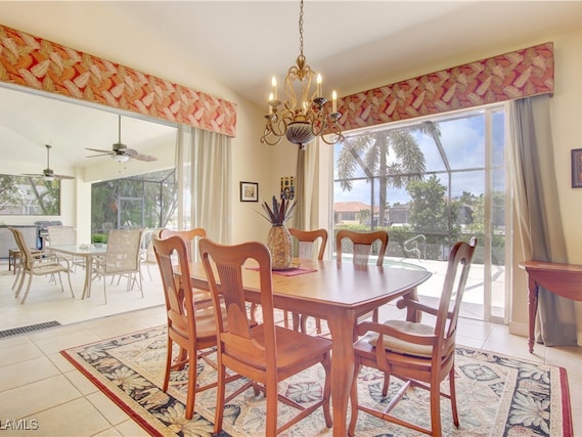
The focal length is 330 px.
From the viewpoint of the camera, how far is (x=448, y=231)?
3908mm

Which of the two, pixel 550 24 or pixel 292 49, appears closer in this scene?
pixel 550 24

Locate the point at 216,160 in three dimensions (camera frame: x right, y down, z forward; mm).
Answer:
(-994, -779, 4351)

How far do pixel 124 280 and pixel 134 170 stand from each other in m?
3.35

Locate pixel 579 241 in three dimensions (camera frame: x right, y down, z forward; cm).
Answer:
(252, 20, 281)

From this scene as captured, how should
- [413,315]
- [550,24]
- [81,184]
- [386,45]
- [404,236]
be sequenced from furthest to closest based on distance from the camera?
1. [81,184]
2. [404,236]
3. [386,45]
4. [550,24]
5. [413,315]

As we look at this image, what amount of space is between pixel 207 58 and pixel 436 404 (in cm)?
412

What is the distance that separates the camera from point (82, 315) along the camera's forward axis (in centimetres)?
374

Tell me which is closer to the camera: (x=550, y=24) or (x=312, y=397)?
(x=312, y=397)

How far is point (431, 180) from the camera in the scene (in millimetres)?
4074

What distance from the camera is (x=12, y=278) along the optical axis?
5.80 metres

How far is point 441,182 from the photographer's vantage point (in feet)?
13.1

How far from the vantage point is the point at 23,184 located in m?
8.75

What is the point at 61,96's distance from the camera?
9.95 ft

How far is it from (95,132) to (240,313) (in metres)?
6.81

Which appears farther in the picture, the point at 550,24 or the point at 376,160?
the point at 376,160

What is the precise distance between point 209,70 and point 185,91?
502 millimetres

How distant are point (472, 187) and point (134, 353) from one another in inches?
150

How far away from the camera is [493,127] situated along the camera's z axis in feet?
11.1

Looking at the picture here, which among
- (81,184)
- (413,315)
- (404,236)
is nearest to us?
(413,315)

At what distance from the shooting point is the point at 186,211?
4.13 m

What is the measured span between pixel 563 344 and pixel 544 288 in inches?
22.4

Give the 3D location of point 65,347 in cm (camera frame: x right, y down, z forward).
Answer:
(-192, 110, 280)
